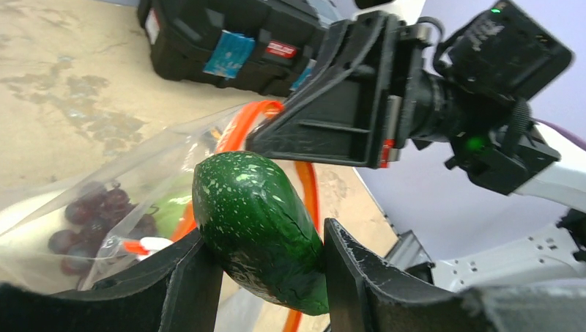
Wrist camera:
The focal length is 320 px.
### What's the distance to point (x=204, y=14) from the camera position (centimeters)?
47.9 centimeters.

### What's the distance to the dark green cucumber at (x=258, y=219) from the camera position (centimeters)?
9.9 centimeters.

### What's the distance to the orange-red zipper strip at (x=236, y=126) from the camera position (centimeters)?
18.1 centimeters.

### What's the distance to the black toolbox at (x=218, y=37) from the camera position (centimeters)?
50.9 centimeters.

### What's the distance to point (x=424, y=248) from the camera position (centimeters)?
84.7 centimeters.

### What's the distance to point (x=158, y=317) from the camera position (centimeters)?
6.5 centimeters.

